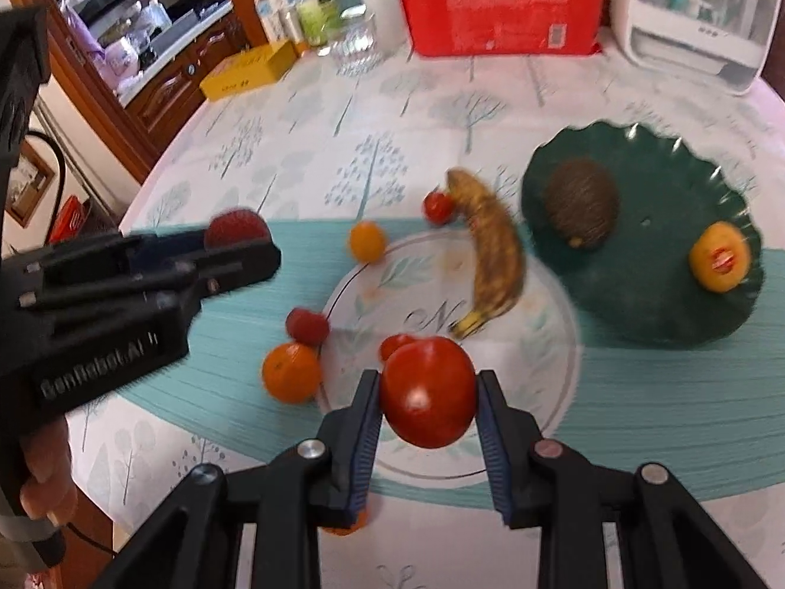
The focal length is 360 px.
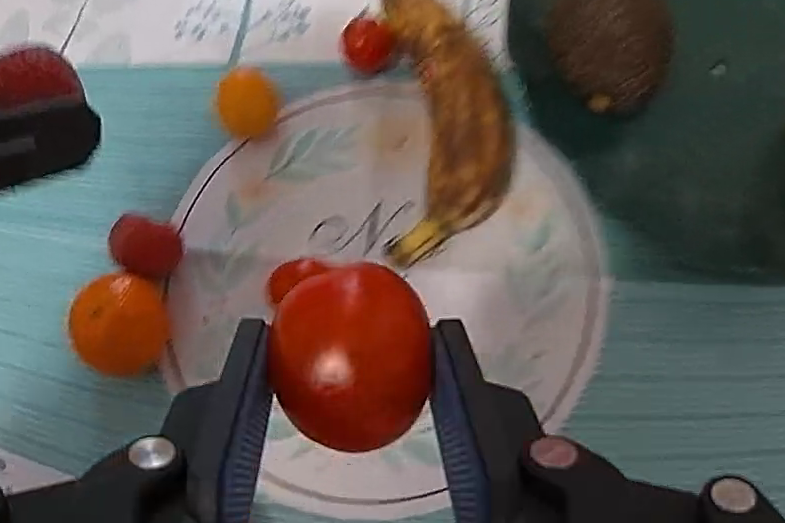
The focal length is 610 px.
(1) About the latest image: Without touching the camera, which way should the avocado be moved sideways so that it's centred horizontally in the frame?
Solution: left
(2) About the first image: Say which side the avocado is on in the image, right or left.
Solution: right
